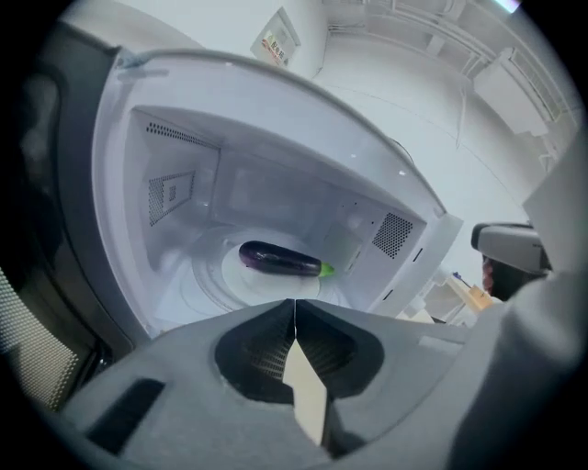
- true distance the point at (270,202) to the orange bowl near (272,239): Orange bowl not found
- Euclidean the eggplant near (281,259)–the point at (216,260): 11.0 centimetres
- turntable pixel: (216,281)
